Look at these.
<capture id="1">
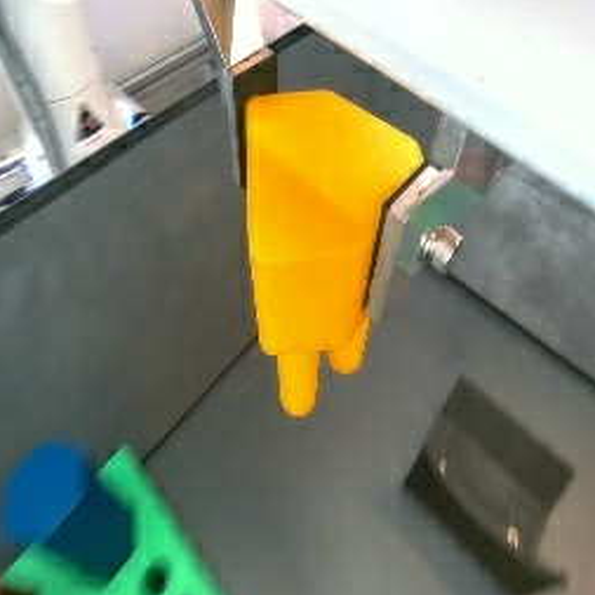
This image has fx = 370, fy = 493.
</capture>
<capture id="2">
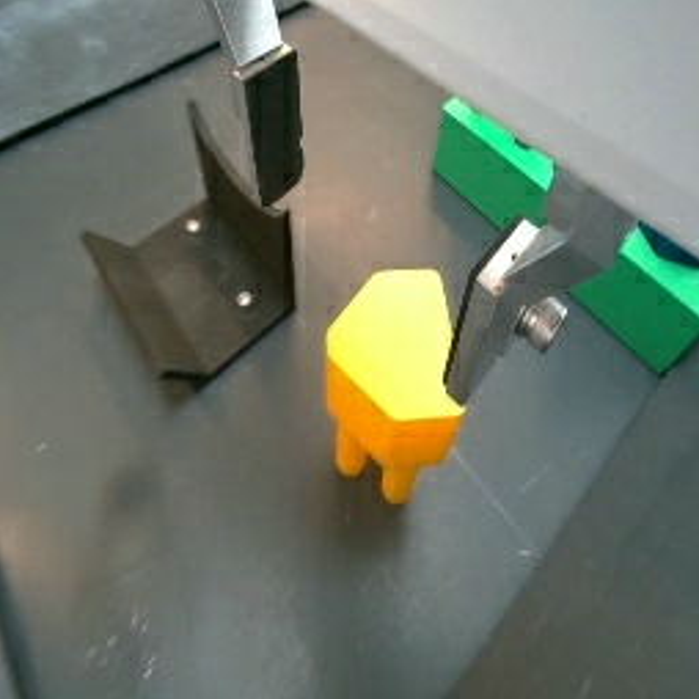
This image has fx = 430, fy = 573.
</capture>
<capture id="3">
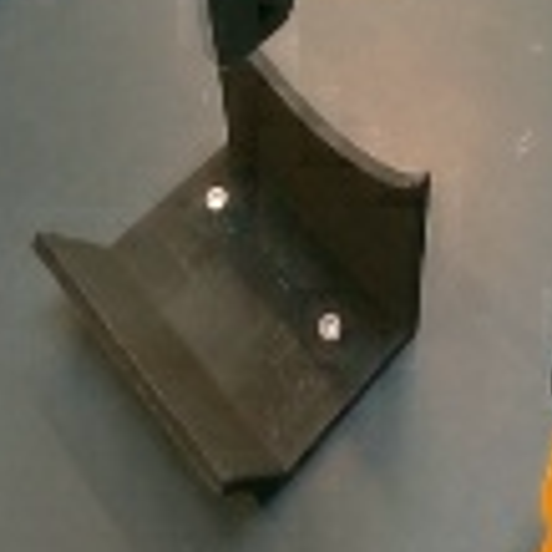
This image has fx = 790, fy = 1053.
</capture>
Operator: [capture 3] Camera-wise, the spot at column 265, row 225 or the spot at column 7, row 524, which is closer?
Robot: spot at column 7, row 524
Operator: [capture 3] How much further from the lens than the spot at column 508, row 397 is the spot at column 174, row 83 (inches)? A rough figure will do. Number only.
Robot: 4
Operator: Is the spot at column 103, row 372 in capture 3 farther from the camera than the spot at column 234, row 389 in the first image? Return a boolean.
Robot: False
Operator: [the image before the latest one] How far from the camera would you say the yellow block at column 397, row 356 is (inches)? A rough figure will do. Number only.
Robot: 8
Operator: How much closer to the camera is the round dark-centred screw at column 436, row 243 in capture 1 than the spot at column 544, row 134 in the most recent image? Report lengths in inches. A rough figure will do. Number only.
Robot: 11
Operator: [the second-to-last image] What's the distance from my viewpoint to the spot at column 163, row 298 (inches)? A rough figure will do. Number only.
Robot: 13
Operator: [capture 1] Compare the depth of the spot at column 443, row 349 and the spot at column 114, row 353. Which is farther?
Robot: spot at column 443, row 349
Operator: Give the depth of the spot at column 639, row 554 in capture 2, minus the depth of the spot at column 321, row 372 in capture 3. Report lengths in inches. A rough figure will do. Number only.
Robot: -4
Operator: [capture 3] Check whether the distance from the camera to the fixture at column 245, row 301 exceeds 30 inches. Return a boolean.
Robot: False
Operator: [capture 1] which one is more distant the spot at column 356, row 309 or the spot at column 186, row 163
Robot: spot at column 186, row 163
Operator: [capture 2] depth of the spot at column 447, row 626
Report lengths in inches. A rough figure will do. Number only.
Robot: 9
